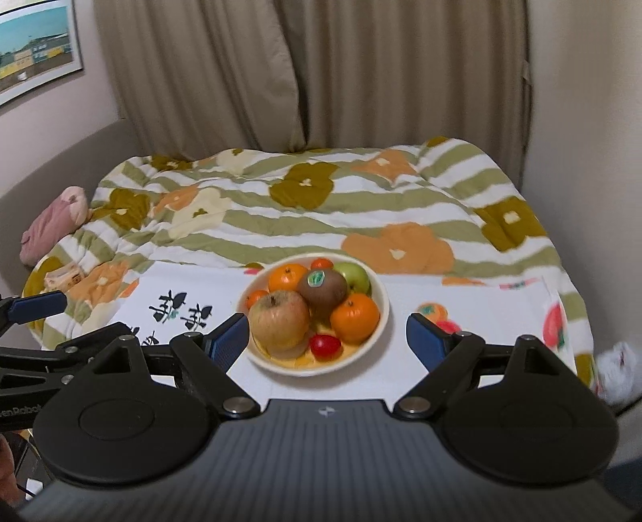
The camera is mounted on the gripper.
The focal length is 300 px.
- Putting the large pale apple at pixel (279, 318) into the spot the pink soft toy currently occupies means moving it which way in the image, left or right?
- left
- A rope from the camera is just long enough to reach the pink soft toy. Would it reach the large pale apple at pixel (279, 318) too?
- yes
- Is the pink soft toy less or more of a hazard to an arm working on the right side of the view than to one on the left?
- less
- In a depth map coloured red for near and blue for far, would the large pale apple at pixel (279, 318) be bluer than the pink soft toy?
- no
